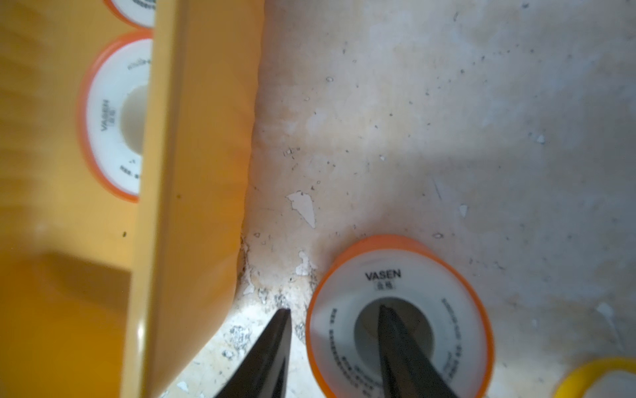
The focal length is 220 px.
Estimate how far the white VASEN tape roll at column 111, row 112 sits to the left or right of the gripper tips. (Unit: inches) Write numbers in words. Four inches left.
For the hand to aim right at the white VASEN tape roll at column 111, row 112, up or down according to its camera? Up.
